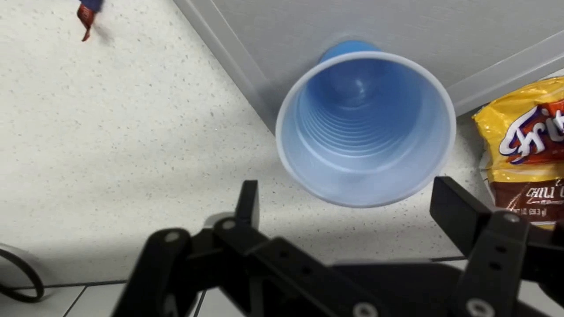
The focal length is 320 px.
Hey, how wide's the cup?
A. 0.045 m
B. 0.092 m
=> B
